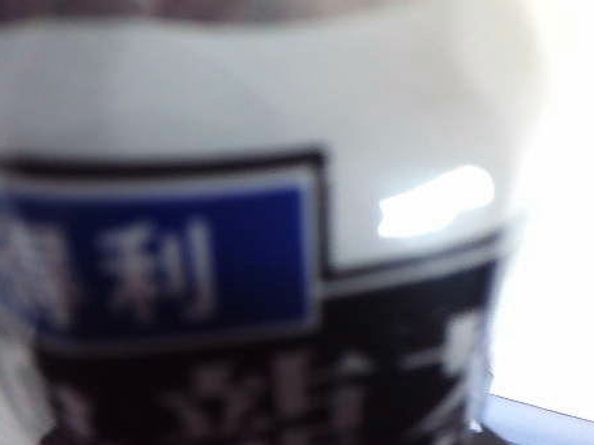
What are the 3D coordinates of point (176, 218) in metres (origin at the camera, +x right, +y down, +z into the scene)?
(-0.016, -0.001, 0.080)

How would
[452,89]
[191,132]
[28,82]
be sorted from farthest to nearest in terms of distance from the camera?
[452,89], [28,82], [191,132]

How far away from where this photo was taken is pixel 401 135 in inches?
8.21

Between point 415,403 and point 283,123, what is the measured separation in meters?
0.066

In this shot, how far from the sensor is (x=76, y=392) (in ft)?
0.403

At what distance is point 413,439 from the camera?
0.082 meters

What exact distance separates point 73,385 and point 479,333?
0.547ft

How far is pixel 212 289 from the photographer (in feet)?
0.241

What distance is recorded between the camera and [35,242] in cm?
18.7

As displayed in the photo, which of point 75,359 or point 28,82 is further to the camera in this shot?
point 28,82

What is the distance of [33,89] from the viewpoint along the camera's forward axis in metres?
0.162

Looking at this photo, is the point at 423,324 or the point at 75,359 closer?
the point at 75,359

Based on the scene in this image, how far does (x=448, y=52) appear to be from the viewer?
0.833 feet

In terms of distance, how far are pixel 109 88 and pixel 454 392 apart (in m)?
0.161

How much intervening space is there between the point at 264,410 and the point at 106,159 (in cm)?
5.3

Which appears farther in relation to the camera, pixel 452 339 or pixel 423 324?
pixel 452 339

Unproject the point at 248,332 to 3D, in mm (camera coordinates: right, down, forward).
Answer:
(-7, 15, 80)

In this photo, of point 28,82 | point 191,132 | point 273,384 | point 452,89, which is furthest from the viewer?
point 452,89

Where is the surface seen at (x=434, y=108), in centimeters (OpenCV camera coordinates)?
(5.3, -4.4, 23.2)

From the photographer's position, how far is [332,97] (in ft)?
0.603

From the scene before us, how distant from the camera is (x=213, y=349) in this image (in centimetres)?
7.8

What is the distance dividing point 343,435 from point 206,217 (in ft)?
0.123

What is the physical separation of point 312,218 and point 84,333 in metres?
0.038
